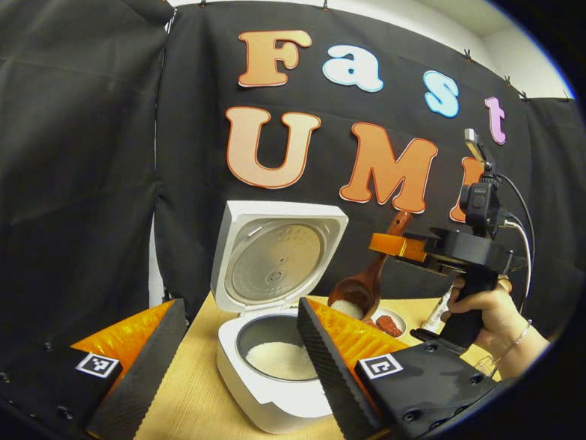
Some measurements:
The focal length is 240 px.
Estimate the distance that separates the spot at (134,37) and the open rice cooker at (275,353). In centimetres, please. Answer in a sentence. The direct distance between the spot at (134,37) and the open rice cooker at (275,353) works out to 108.5 cm.
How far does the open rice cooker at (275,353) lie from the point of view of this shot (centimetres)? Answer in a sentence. In this image, the depth of the open rice cooker at (275,353) is roughly 44.3 cm.
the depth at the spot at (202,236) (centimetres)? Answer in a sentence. The depth of the spot at (202,236) is 89.8 cm.
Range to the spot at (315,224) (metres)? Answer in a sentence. The depth of the spot at (315,224) is 0.387 m.
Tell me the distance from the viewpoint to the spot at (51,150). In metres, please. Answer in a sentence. The z-distance from the camera to the spot at (51,150) is 0.290 m.
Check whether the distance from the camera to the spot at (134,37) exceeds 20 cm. yes
